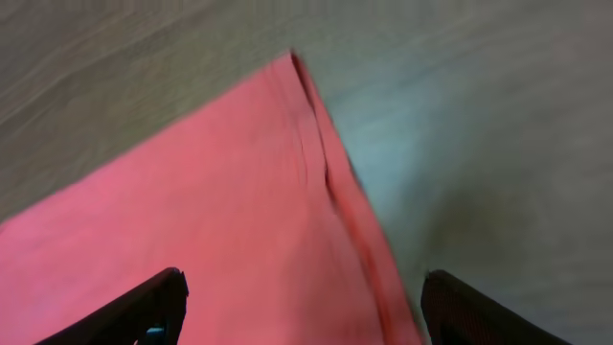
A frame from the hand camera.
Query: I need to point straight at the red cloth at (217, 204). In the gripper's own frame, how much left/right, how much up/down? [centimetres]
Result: 5.7 to the left; 3.3 down
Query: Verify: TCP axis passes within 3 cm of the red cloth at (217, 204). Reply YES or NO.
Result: NO
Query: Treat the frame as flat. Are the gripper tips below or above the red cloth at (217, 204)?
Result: below
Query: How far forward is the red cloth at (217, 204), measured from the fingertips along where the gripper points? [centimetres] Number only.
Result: 10.4
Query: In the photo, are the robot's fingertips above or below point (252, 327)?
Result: above
